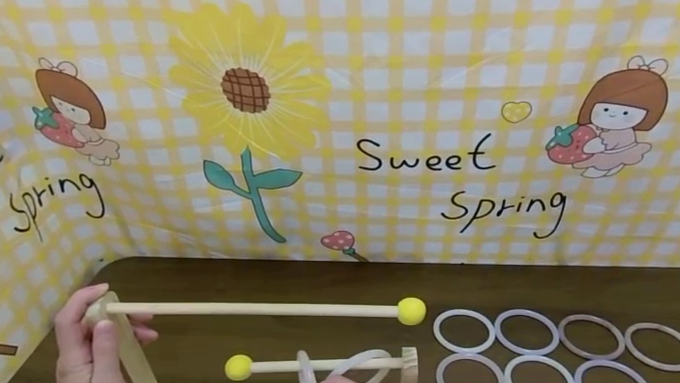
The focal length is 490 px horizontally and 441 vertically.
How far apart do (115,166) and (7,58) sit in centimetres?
17.4

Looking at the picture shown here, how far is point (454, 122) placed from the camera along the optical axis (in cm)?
53.5

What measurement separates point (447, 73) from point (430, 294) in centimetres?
32.1

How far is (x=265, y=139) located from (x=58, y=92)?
0.244m

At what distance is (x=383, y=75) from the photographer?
500mm

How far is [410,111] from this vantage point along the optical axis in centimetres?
52.8

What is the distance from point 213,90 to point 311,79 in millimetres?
120

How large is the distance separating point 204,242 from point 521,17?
52.1cm

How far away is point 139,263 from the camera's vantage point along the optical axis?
0.783m

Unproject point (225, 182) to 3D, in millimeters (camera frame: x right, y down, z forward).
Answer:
(-149, -13, 642)

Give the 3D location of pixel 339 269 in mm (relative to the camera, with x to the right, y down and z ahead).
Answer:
(-1, 129, 724)

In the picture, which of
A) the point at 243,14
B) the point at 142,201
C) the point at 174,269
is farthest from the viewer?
the point at 174,269

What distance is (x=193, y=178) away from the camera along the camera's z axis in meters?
0.638

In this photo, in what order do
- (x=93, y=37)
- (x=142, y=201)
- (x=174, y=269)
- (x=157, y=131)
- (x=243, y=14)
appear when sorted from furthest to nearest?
1. (x=174, y=269)
2. (x=142, y=201)
3. (x=157, y=131)
4. (x=93, y=37)
5. (x=243, y=14)

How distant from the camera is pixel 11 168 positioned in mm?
620

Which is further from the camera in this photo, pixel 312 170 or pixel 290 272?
pixel 290 272

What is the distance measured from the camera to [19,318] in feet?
1.916

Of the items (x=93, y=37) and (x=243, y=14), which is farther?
(x=93, y=37)

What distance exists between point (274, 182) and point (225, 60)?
0.584ft

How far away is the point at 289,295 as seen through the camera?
0.635 m

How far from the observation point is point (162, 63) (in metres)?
0.558

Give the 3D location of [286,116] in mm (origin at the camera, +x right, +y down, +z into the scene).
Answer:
(-59, -92, 553)
